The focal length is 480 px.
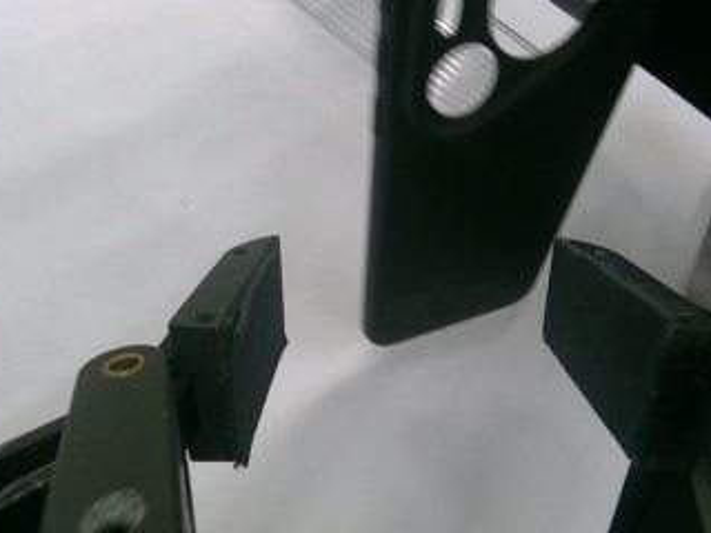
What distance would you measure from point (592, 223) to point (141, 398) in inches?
12.38

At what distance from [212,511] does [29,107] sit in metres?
0.20

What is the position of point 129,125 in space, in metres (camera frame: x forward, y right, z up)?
(0.246, -0.114, 0.071)

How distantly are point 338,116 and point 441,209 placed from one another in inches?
6.74

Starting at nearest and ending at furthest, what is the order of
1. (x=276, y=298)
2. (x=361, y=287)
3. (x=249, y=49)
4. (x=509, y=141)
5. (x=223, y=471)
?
(x=276, y=298) → (x=509, y=141) → (x=223, y=471) → (x=361, y=287) → (x=249, y=49)

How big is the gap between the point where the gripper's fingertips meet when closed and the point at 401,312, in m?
0.06

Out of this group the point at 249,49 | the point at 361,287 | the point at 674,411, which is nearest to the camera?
the point at 674,411

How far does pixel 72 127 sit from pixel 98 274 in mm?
82

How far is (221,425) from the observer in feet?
0.25

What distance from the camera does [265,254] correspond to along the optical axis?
0.317ft

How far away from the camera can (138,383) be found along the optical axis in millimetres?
66

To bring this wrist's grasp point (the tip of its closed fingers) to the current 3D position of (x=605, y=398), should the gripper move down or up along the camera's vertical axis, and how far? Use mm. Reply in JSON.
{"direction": "down", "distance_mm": 22}

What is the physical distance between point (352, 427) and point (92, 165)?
171 millimetres

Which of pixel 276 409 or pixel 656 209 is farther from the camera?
pixel 656 209

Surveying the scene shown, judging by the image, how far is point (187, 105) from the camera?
262 millimetres

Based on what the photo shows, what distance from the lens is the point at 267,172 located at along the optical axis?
0.26m

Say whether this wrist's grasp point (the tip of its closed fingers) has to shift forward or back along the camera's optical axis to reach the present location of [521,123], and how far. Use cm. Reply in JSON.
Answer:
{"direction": "forward", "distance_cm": 1.8}

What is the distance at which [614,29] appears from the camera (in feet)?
0.39

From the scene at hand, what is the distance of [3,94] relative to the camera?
0.765 ft

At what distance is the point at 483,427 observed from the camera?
0.732ft

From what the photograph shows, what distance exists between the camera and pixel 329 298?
0.23 meters

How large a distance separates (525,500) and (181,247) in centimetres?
19.3

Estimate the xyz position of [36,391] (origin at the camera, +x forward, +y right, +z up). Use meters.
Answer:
(0.178, -0.117, -0.046)

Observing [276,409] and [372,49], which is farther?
[372,49]

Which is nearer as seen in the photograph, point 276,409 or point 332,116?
point 276,409

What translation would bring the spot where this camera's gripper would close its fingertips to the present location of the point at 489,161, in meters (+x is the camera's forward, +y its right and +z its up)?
(0.024, 0.025, 0.032)

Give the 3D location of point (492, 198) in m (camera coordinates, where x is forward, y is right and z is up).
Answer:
(0.147, 0.042, 0.021)
